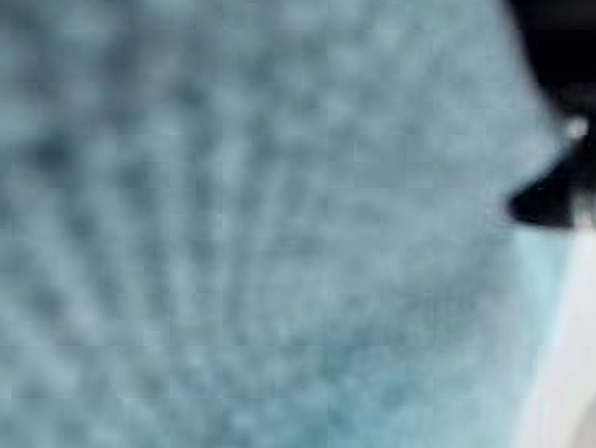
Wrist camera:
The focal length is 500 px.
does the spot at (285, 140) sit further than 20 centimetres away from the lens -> nope
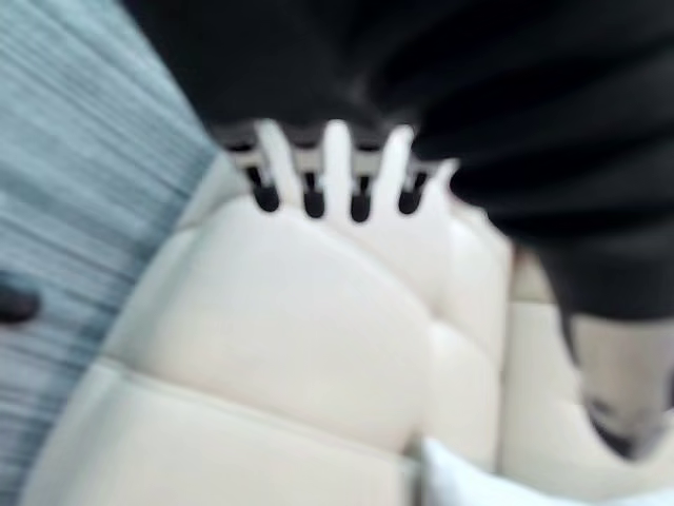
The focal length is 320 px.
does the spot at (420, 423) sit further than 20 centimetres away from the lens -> yep
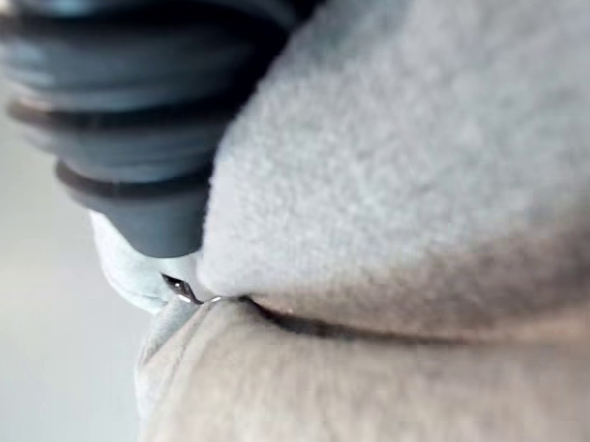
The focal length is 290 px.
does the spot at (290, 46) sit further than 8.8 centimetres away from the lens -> nope
